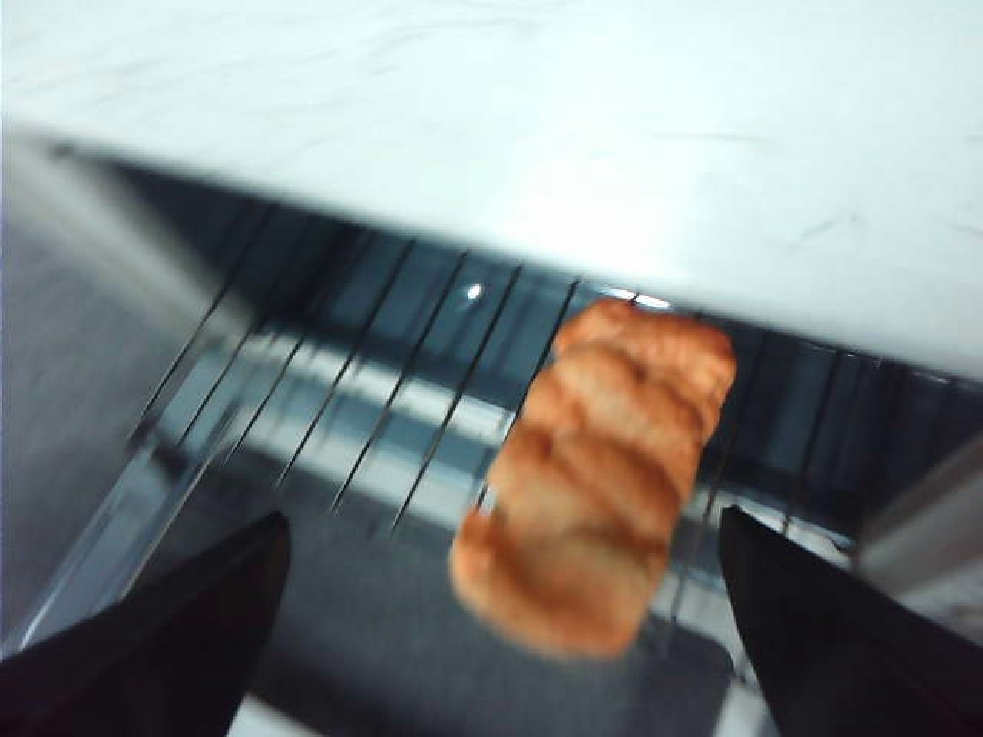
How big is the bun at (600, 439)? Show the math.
Physical size ≈ 9.5 cm
Edge pixels: (527, 645), (647, 311)
Apparent size = √((647 - 527)² + (645 - 311)²) = 355 px
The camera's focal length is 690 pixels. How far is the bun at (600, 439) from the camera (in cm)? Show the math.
Distance = focal length · physical size / apparent size = 690 · 9.5 / 355 = 18.5 cm
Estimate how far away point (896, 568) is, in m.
0.20
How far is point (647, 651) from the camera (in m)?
0.27
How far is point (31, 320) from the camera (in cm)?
39.2
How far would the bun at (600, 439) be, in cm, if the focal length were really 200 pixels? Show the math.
Distance = focal length · physical size / apparent size = 200 · 9.5 / 355 = 5.4 cm
